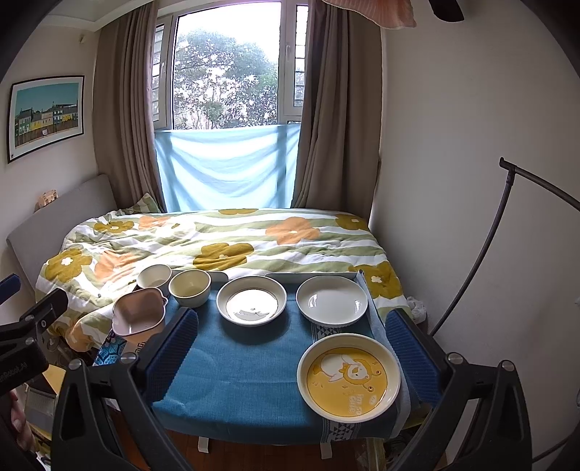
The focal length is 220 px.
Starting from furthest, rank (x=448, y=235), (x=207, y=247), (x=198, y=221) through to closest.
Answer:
(x=198, y=221) → (x=207, y=247) → (x=448, y=235)

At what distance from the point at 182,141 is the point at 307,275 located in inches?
60.92

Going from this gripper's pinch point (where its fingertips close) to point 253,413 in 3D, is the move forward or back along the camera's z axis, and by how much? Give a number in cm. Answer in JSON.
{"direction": "forward", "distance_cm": 18.0}

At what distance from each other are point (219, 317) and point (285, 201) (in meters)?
1.386

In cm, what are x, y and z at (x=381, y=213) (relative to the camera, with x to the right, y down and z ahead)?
(60.3, -21.7, 139.4)

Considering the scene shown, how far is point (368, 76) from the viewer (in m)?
1.153

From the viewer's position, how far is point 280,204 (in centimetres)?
178.4

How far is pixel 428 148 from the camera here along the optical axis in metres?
0.820

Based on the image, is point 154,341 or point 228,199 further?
point 228,199

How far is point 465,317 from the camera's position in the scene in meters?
0.584

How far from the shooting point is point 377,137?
1.326m

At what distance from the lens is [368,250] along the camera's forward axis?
1.097 m

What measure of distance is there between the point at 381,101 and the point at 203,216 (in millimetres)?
1455

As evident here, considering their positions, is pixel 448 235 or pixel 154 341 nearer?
pixel 154 341

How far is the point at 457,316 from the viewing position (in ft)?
2.055

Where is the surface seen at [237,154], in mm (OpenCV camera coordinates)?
(-413, -706, 1578)

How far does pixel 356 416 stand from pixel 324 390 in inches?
3.13

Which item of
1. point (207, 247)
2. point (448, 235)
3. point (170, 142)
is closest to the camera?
point (448, 235)

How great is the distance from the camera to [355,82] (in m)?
1.186

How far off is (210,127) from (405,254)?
163.4cm

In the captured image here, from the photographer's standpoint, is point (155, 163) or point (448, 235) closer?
point (448, 235)

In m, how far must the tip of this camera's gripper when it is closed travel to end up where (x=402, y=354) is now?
0.068

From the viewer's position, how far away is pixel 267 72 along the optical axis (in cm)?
132.4

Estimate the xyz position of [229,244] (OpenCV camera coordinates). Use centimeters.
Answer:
(-31.9, -0.9, 112.3)

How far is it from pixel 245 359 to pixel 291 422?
0.545ft

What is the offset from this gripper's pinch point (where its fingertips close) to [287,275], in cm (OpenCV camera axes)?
(-1.3, 4.4, 49.3)

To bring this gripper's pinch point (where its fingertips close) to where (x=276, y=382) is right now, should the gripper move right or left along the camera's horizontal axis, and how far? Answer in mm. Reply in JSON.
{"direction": "left", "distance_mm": 30}
